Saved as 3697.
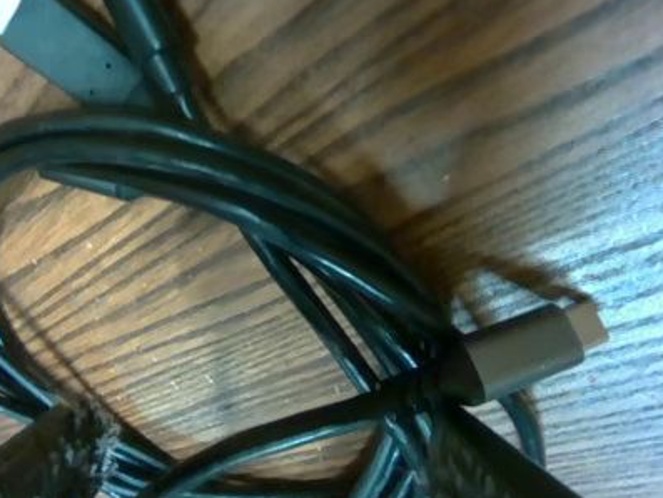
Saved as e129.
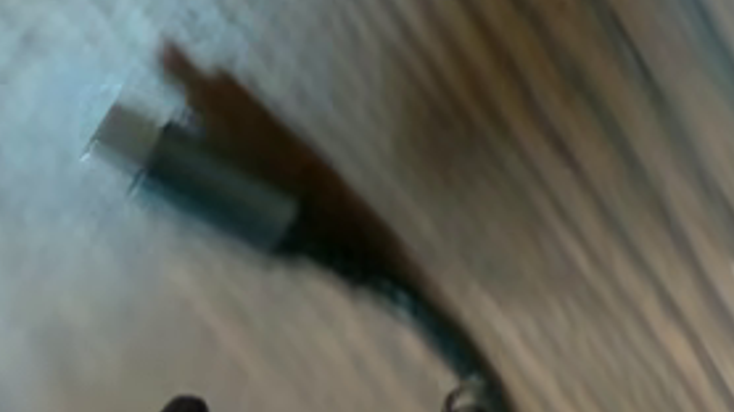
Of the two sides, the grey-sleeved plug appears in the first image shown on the right.
